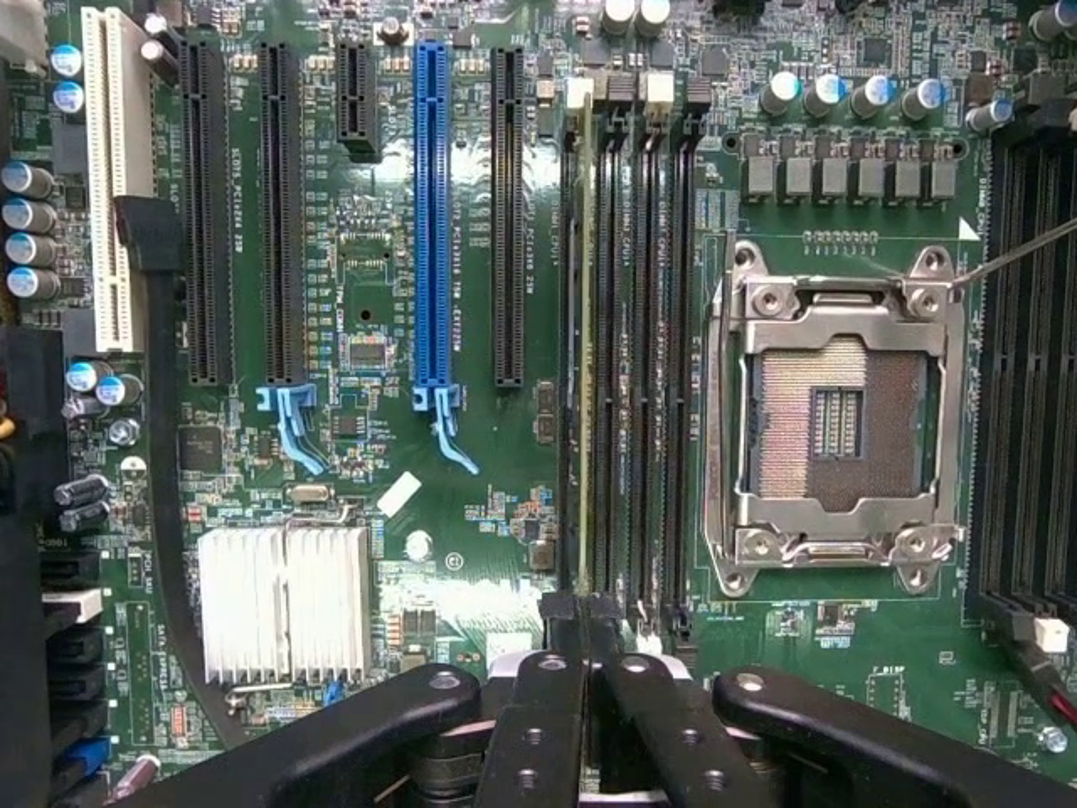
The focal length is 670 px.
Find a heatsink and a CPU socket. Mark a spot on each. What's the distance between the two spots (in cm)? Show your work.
Heatsink: pixel (286, 615), depth ~ 18.4 cm
CPU socket: pixel (832, 371), depth ~ 19.0 cm
Offset across the image ~ 16.9 cm
Depth offset = 19.0 - 18.4 = 0.6 cm
Distance = sqrt(offset across the image**2 + depth offset**2) = sqrt(16.9**2 + 0.6**2) = 16.9 cm
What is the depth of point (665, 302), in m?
0.188
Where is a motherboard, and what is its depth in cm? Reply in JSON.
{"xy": [556, 295], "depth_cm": 18.8}
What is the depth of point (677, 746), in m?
0.083
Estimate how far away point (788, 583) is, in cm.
19.8
